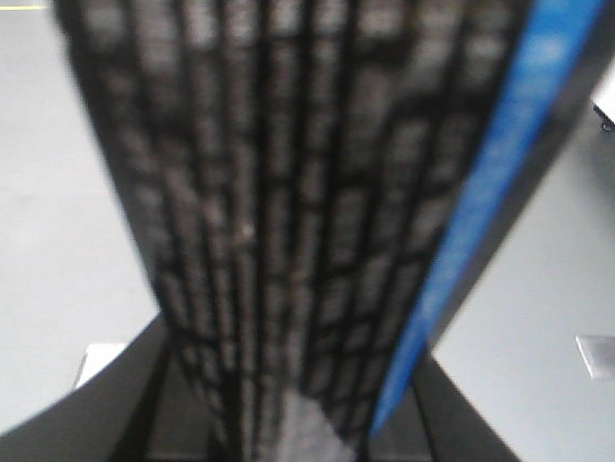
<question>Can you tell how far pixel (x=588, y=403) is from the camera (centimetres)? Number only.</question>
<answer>120.6</answer>
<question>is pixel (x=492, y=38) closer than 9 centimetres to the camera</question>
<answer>Yes</answer>
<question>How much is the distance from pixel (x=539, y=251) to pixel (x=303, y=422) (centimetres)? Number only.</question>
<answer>162.3</answer>
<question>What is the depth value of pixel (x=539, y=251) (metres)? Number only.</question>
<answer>1.556</answer>
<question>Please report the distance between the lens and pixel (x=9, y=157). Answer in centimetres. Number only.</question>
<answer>190.2</answer>
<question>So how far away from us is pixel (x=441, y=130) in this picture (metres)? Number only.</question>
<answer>0.044</answer>
